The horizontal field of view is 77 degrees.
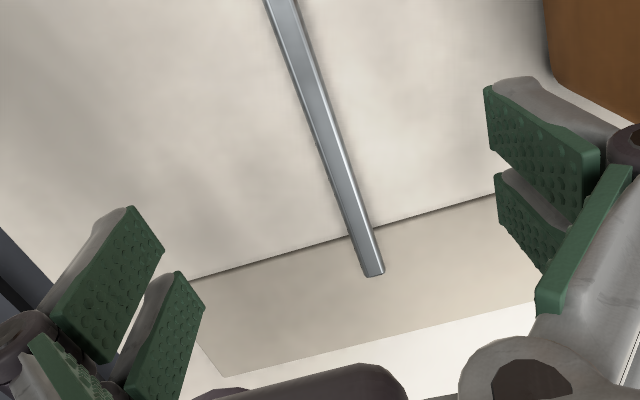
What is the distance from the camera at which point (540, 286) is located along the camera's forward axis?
0.186 feet

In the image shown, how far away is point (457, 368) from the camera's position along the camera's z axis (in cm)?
26.3

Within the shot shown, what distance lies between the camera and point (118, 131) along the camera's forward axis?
169 mm

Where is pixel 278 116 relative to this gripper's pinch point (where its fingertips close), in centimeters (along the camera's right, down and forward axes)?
(-1.9, -3.9, 3.2)

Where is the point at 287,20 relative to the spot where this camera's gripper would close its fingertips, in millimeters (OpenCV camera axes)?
(-13, -68, 7)

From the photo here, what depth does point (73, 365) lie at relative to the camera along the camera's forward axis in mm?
80

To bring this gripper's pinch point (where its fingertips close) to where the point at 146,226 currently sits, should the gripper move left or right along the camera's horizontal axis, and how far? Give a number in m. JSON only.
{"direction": "left", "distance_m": 0.058}

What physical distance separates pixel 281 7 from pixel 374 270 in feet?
0.426

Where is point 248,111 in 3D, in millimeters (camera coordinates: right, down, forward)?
(-30, -37, 167)

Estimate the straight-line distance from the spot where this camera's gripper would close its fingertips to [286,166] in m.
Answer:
0.051

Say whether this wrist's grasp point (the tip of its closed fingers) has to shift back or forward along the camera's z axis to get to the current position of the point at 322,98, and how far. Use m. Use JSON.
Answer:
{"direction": "forward", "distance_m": 0.023}

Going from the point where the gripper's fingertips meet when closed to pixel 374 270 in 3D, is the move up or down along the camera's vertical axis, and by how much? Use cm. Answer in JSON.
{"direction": "down", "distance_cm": 3.2}

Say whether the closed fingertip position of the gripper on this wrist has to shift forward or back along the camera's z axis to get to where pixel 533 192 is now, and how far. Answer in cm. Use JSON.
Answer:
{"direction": "back", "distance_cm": 2.0}

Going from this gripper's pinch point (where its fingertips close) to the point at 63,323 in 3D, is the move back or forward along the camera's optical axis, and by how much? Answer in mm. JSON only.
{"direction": "back", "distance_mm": 42}

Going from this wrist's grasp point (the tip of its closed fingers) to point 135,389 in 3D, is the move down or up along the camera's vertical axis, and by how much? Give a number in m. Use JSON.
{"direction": "down", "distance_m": 0.047}

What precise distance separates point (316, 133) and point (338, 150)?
1.2cm

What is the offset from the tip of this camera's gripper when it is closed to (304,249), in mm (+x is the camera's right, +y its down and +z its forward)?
(-9, 21, 68)

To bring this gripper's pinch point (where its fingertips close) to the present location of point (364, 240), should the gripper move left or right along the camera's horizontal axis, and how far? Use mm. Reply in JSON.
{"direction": "right", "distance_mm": 21}

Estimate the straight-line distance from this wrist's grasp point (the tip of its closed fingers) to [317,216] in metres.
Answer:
0.060
